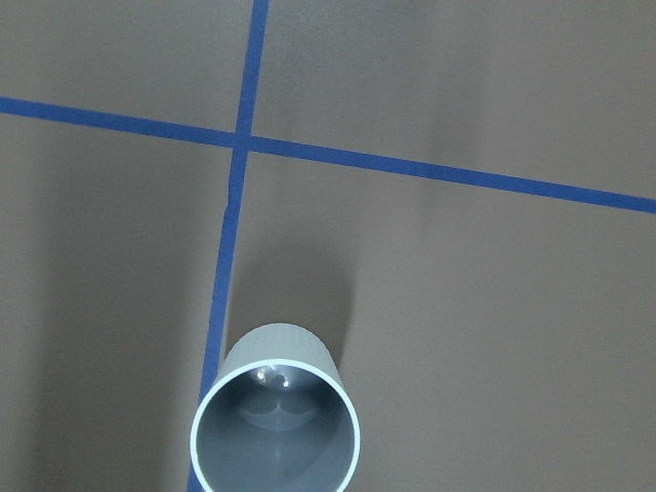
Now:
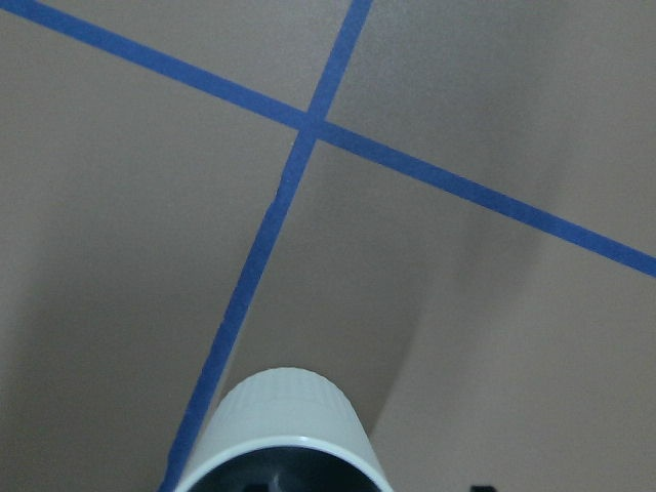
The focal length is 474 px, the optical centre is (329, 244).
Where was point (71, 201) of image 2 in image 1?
[78, 242]
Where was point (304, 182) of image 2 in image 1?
[247, 186]
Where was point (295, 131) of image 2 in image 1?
[230, 149]
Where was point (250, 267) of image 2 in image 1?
[222, 258]
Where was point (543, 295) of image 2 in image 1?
[446, 227]
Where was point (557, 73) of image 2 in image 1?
[420, 54]
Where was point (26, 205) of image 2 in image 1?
[46, 253]
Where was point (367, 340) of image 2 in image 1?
[322, 291]
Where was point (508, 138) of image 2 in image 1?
[394, 115]
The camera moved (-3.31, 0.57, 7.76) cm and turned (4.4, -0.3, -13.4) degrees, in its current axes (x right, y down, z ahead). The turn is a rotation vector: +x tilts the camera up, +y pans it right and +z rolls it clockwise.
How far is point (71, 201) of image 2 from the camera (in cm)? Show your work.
Same point in image 1: (78, 242)
Lens distortion: small
Corrected for the turn = (78, 242) rotated by (-4.4, 0.3, 13.4) degrees = (85, 220)
Shift in y = 220 - 201 = 19 px
Pixels from centre = 220 - 244 = -24 px
Depth = (focal length · move down - pixels from centre · move ahead) / shift = (474 · 0.57 - (-24) · 7.76) / 19 = (270.18 - (-186.24)) / 19 = 456.42 / 19 = 24.0 cm
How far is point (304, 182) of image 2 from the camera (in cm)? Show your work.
Same point in image 1: (247, 186)
Lens distortion: small
Corrected for the turn = (247, 186) rotated by (-4.4, 0.3, 13.4) degrees = (261, 205)
Shift in x = 261 - 304 = -43 px
Pixels from centre = 261 - 329 = -68 px
Depth = (focal length · move right - pixels from centre · move ahead) / shift = (474 · (-3.31) - (-68) · 7.76) / (-43) = (-1568.94 - (-527.68)) / (-43) = -1041.26 / (-43) = 24.2 cm
